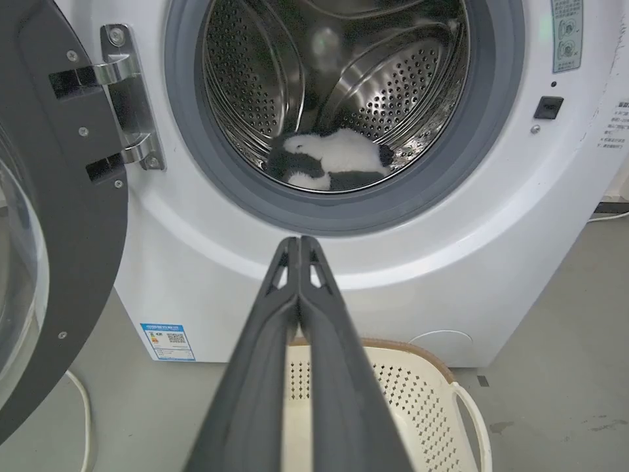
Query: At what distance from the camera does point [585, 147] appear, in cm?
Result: 32.1 centimeters
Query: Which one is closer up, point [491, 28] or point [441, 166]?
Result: point [491, 28]
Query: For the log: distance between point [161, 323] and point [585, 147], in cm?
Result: 59.8 centimeters
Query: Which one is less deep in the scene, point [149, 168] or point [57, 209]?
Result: point [57, 209]
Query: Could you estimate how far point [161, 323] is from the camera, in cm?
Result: 50.5 centimeters
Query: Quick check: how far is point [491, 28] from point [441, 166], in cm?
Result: 14.1 centimeters
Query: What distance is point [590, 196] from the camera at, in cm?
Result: 35.7 centimeters
